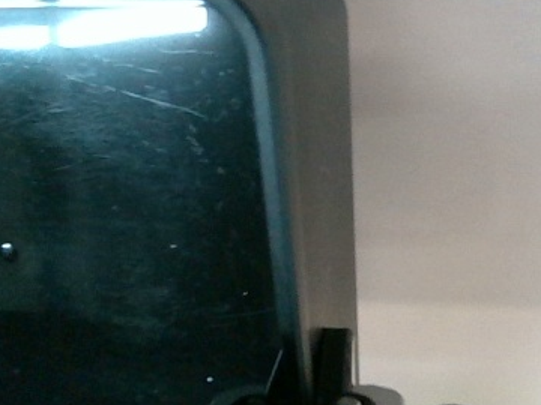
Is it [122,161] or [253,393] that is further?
[122,161]

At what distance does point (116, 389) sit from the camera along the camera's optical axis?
0.877 ft

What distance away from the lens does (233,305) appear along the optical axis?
0.766 ft

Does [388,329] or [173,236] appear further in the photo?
[388,329]

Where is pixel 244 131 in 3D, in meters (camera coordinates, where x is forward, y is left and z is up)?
(0.199, 0.009, 0.024)

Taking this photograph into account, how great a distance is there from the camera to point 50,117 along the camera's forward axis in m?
0.224

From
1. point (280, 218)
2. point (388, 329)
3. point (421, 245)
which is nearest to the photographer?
point (280, 218)

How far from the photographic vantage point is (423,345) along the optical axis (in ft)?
1.390

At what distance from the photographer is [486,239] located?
35.8cm

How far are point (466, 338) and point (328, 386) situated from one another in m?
0.311

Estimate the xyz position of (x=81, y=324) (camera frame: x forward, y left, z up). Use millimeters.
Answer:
(262, 78, -50)

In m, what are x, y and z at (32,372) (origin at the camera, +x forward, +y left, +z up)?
(0.279, 0.103, -0.074)

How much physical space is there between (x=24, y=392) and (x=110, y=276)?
3.08 inches

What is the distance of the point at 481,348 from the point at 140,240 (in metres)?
0.284

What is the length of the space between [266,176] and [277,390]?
50mm

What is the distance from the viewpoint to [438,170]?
0.330 metres

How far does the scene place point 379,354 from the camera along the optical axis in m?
0.436

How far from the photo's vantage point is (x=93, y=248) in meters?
0.245

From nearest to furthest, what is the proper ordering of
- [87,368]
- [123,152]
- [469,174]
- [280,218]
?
[280,218], [123,152], [87,368], [469,174]

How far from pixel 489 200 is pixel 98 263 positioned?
8.68 inches

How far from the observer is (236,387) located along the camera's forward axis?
0.825 feet

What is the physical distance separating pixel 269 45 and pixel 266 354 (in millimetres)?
160

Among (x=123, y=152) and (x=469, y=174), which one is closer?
(x=123, y=152)
